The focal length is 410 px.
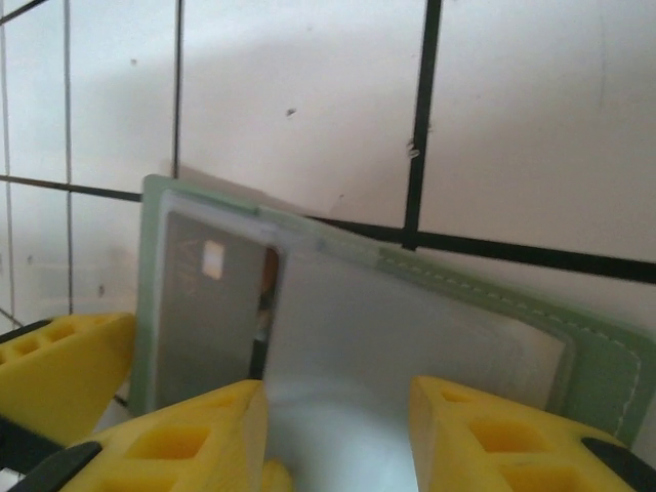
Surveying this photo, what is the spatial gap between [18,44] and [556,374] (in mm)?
323

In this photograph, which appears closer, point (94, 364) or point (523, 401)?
point (523, 401)

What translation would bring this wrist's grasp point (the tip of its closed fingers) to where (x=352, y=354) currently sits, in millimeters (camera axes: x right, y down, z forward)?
(4, -8, 9)

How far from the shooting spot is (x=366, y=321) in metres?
0.100

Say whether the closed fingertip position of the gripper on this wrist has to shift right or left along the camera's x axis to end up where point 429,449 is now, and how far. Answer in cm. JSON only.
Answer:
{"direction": "right", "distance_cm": 1.7}

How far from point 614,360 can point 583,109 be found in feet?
0.154

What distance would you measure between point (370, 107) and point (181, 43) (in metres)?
0.088

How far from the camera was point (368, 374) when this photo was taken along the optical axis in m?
0.100

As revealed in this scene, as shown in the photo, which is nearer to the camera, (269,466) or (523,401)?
(523,401)

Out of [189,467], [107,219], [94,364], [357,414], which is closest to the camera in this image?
[189,467]

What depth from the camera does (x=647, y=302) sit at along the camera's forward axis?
71 millimetres

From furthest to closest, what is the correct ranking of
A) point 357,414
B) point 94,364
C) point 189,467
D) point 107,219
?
point 107,219
point 94,364
point 357,414
point 189,467

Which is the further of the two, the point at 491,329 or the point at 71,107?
the point at 71,107

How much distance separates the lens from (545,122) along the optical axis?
3.10 inches

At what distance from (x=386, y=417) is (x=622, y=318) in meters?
0.055

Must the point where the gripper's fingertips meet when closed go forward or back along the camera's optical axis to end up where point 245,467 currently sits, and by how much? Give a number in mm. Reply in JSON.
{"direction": "back", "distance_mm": 19}

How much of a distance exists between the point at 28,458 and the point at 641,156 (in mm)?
210

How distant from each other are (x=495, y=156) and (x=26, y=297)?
1.004 ft

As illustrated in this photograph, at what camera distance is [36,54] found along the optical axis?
0.229m

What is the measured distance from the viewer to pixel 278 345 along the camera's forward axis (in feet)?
0.379

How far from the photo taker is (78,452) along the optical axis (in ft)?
0.203

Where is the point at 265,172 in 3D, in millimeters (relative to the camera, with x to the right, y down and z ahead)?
(-19, -24, 126)

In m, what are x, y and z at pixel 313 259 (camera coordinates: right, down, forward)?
(-0.004, 0.003, 0.107)

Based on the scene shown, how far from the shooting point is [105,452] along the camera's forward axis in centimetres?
6.2

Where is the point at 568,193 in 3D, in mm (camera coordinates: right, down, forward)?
(46, -11, 77)

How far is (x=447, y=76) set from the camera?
0.294 feet

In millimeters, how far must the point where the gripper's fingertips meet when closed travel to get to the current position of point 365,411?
13
